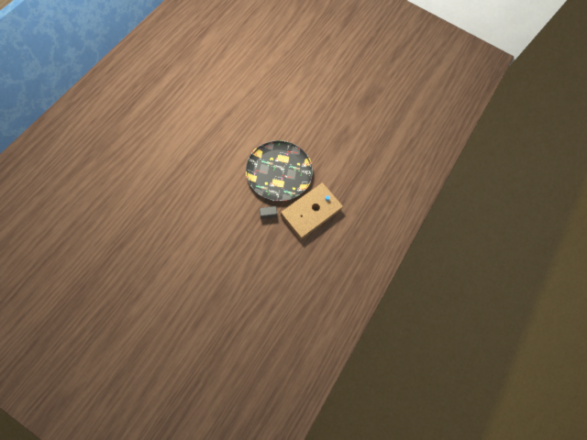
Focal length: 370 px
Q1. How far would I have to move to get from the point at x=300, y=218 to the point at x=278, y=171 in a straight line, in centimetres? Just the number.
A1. 17.4

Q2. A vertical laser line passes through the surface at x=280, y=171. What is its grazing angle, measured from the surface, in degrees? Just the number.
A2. 90

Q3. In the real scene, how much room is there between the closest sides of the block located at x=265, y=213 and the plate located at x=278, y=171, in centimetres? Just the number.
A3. 2.0

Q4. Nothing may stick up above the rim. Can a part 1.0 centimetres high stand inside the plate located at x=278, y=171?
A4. Yes.

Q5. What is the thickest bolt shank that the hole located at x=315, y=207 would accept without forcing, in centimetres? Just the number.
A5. 2.5

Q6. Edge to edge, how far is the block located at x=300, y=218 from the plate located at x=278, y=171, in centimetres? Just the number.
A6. 1.2

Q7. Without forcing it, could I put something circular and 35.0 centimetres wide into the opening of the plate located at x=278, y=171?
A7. No.

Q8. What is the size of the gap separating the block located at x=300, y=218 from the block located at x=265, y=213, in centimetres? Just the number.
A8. 1.1

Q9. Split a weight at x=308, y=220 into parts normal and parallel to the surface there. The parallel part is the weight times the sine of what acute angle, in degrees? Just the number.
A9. 0

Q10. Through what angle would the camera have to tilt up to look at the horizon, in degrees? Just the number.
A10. 71

